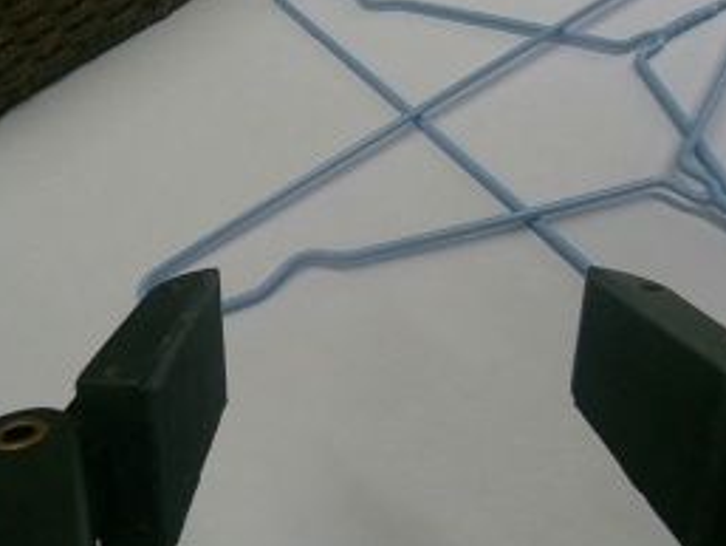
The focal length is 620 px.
Which is farther away in this picture, point 716,437 or point 100,69?
=> Point 100,69
Any idea how far point 716,437 is from point 552,29?
=> 28.7 centimetres
How far is point 100,69 from point 701,318?
=> 37.5 centimetres
Would point 701,318 be farther from the viewpoint than point 26,162?
=> No
